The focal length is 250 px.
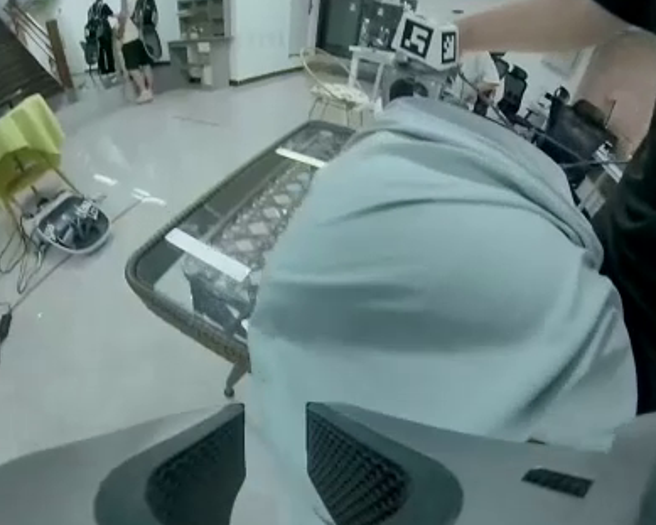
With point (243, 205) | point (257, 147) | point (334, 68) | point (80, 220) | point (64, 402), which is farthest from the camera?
point (334, 68)

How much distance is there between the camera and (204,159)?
5.493 ft

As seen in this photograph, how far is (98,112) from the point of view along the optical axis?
7.145 ft

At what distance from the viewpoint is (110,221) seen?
1.128 metres

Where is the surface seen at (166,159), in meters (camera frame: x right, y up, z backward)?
(-1.198, 0.814, -1.622)

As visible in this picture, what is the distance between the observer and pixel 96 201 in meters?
1.213

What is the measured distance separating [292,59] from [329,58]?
1059 mm

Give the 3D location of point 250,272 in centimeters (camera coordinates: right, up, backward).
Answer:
(-9.6, -1.2, -30.4)

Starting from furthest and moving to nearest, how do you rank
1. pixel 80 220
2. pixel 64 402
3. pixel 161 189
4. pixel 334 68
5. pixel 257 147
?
pixel 334 68
pixel 257 147
pixel 161 189
pixel 80 220
pixel 64 402

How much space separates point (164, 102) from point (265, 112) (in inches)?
56.43

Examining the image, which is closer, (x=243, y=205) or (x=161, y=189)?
(x=243, y=205)

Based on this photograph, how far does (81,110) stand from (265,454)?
12.974ft

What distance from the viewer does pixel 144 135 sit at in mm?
1861

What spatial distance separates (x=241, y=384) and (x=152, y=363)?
0.349 metres

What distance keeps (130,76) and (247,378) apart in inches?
157.69

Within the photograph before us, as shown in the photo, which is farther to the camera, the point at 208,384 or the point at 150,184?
the point at 150,184

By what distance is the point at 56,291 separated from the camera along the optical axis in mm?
792

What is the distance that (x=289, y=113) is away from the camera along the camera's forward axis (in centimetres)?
251.6

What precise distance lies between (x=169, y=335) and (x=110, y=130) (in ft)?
8.474

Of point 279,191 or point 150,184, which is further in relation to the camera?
point 150,184

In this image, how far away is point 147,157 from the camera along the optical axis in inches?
63.42

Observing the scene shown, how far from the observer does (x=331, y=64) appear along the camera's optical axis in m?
4.566

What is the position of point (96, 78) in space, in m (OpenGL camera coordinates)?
(-3.659, 3.237, -2.657)
